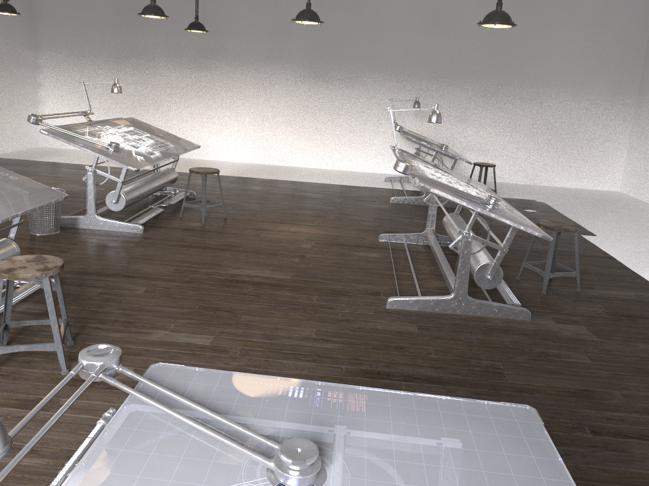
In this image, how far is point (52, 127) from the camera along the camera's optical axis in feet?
16.5

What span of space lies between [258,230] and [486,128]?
564 centimetres

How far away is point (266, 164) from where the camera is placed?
10.1 meters

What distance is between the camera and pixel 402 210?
709 cm

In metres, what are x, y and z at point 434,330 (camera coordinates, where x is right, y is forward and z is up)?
(0.70, 3.62, -0.55)

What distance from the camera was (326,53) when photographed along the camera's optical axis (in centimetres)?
953

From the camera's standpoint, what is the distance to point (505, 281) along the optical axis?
15.3 feet

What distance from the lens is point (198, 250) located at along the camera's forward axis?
490 cm

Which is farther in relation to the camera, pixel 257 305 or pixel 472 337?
pixel 257 305

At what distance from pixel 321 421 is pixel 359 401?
12 centimetres

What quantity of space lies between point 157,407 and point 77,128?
4932 millimetres

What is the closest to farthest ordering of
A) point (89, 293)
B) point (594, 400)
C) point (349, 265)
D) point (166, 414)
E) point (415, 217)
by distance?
point (166, 414)
point (594, 400)
point (89, 293)
point (349, 265)
point (415, 217)

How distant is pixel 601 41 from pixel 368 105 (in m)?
3.98

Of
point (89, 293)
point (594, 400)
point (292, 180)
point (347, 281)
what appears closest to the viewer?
point (594, 400)

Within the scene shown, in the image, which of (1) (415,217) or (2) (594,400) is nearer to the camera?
(2) (594,400)

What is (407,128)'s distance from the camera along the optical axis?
979cm

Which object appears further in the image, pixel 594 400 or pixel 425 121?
pixel 425 121

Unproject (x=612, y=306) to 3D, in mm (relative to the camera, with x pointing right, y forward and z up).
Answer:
(2152, 4261, -473)

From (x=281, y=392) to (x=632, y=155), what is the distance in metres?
9.89

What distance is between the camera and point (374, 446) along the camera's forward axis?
1151 mm

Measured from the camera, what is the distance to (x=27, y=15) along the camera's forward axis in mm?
9488

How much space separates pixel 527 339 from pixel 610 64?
299 inches

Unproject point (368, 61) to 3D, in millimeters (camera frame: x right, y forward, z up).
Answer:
(759, 9524, 3108)
